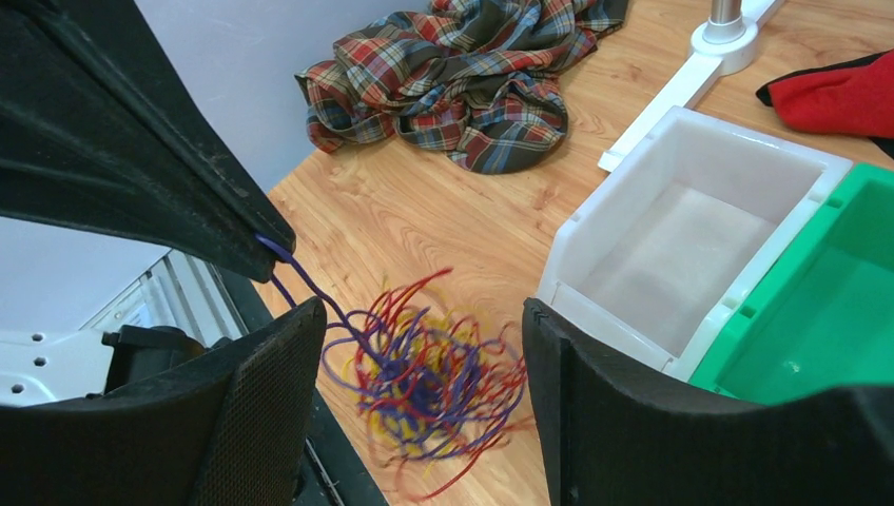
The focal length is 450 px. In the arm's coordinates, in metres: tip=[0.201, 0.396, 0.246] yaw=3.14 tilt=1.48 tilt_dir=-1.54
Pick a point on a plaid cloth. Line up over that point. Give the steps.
Plaid cloth: at (442, 76)
Going straight down, the gripper lands at: (546, 449)
Error right in the picture ≈ -0.051 m
Error up in the picture ≈ 0.367 m
Picture right, in the arm's axes = (cos(yaw), sin(yaw)) = (cos(3.14), sin(3.14)) = (-1.000, 0.002)
Picture up, in the arm's axes = (-sin(yaw), cos(yaw)) = (-0.002, -1.000)
Move = error right × picture right + error up × picture up = -0.051 × (-1.000, 0.002) + 0.367 × (-0.002, -1.000) = (0.050, -0.367) m
New position = tip + move = (0.201, 0.396) + (0.050, -0.367) = (0.251, 0.029) m
Distance to move = √(0.050² + (-0.367)²) = 0.370 m
Lined up already (within 0.02 m)? 0.370 ≥ 0.02, so no
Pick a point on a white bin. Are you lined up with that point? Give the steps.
White bin: at (678, 234)
Going straight down, the gripper lands at: (546, 449)
Error right in the picture ≈ 0.131 m
Error up in the picture ≈ 0.156 m
Picture right, in the arm's axes = (cos(yaw), sin(yaw)) = (cos(3.14), sin(3.14)) = (-1.000, 0.002)
Picture up, in the arm's axes = (-sin(yaw), cos(yaw)) = (-0.002, -1.000)
Move = error right × picture right + error up × picture up = 0.131 × (-1.000, 0.002) + 0.156 × (-0.002, -1.000) = (-0.131, -0.156) m
New position = tip + move = (0.201, 0.396) + (-0.131, -0.156) = (0.070, 0.240) m
Distance to move = √((-0.131)² + (-0.156)²) = 0.204 m
Lined up (within 0.02 m)? 0.204 ≥ 0.02, so no
